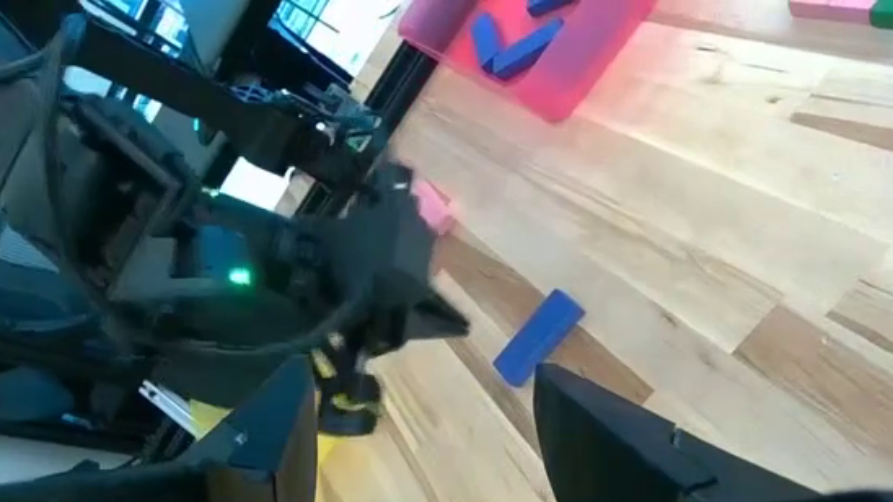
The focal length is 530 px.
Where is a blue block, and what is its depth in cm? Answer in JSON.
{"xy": [556, 317], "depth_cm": 38.1}
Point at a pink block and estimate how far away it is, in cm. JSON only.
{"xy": [434, 202], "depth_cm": 53.5}
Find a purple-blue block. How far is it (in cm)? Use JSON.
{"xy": [488, 41], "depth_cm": 54.5}
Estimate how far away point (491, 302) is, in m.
0.448
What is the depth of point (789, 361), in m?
0.282
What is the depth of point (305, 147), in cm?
62.8
